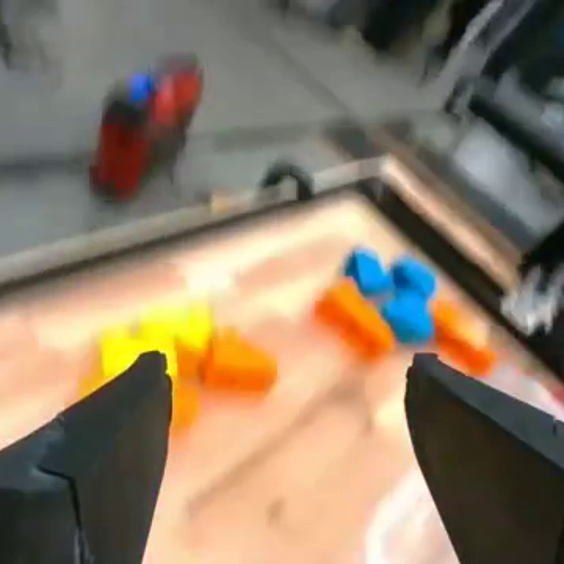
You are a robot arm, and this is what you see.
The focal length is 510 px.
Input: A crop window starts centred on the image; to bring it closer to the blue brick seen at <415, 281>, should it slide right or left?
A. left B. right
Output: B. right
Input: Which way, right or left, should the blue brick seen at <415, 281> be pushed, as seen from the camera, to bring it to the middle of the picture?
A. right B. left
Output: B. left
